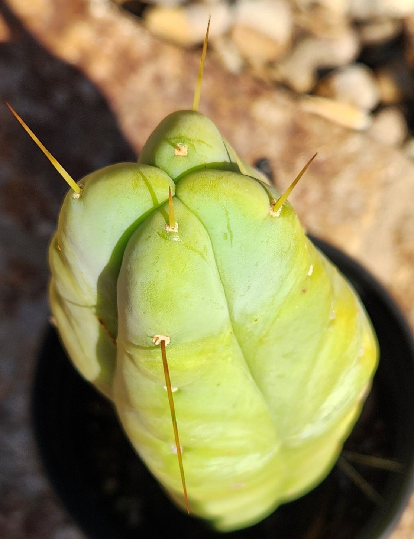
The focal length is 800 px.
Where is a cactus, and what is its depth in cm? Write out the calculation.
Position in the image: (210, 324)
Endpoints: (19, 120), (294, 495)
Size in the image = sqrt((294 - 19)**2 + (495 - 120)**2) = 465 px
Actual size ~ 10.5 cm
Depth = focal length * actual size / size in the image = 800 * 10.5 / 465 = 18.1 cm
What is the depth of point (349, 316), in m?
0.20
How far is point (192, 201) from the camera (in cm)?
16.6
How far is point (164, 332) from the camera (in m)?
0.16
